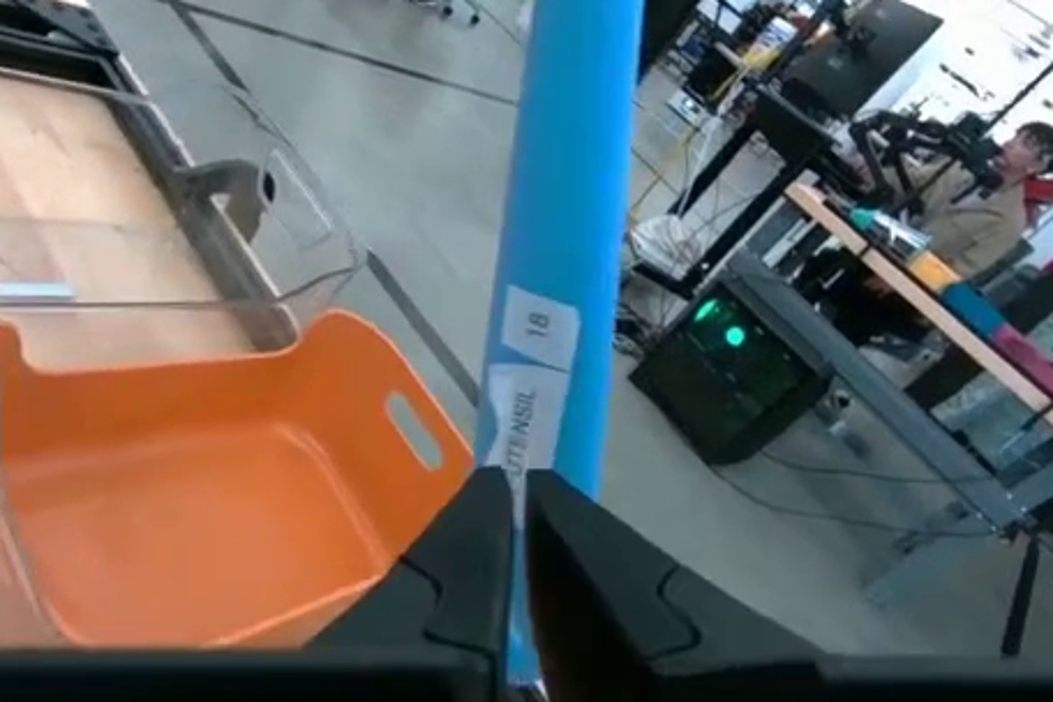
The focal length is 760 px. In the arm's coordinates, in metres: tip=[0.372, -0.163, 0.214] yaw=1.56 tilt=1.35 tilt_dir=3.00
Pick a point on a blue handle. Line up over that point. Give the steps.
Blue handle: at (566, 227)
Going straight down, the gripper lands at: (519, 497)
Offset right in the picture ≈ -0.016 m, ignoring height (the point only appears right of the landing spot because of the viewpoint)
Offset up in the picture ≈ 0.006 m
Picture right, in the arm's axes = (cos(yaw), sin(yaw)) = (cos(1.56), sin(1.56)) = (0.011, 1.000)
Picture up, in the arm's axes = (-sin(yaw), cos(yaw)) = (-1.000, 0.011)
Move = offset right × picture right + offset up × picture up = -0.016 × (0.011, 1.000) + 0.006 × (-1.000, 0.011) = (-0.006, -0.016) m
Goal = tip + move = (0.372, -0.163) + (-0.006, -0.016) = (0.366, -0.179) m
Length of the move = √((-0.006)² + (-0.016)²) = 0.017 m
Lined up to begin with (within 0.02 m)? 0.017 < 0.02, so yes
